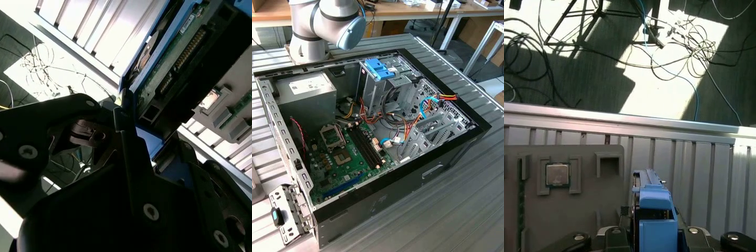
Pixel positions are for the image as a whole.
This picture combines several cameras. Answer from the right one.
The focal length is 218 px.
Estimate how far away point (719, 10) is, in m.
1.39
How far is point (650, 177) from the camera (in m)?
0.17
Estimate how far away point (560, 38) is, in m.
1.18
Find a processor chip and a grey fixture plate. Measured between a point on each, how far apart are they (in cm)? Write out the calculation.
Processor chip: pixel (558, 174), depth ≈ 33.2 cm
Grey fixture plate: pixel (522, 217), depth ≈ 32.3 cm
Offset across the image ≈ 8.1 cm
Depth offset = 33.2 - 32.3 = 0.9 cm
Straight-line distance = √(offset across the image² + depth offset²) = √(8.1² + 0.9²) = 8.1 cm
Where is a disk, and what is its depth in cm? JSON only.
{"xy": [655, 214], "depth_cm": 12.5}
